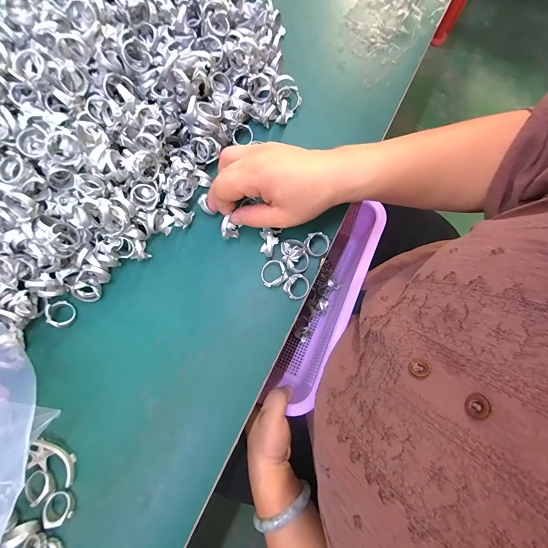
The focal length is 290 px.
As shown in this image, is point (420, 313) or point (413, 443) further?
point (420, 313)

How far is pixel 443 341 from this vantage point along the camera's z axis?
0.186 m

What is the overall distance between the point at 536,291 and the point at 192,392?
268 millimetres

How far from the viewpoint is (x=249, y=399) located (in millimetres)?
276

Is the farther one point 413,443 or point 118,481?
point 118,481

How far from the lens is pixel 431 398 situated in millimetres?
176

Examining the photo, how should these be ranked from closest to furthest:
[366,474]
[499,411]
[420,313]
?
[499,411], [366,474], [420,313]

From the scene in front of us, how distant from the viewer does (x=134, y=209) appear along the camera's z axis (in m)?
0.270

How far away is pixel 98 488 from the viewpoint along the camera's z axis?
254mm

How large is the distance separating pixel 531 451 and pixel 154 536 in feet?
0.926

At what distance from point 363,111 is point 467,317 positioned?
261 mm

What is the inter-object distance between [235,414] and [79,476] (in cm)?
14.4

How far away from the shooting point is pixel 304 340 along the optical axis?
0.423m

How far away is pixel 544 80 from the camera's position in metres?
1.202

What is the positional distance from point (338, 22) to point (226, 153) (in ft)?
0.781

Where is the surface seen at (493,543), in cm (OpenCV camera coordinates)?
(9.7, 11.8, 12.9)

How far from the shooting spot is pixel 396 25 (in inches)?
13.72

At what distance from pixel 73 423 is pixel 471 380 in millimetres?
315

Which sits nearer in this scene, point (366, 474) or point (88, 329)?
point (366, 474)

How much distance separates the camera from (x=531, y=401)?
0.471ft

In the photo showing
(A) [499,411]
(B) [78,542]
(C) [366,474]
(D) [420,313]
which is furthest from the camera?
(B) [78,542]

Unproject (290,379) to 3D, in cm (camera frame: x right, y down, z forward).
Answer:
(2.2, 14.7, 40.7)

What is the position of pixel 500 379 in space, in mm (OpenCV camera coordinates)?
(119, 56, 155)
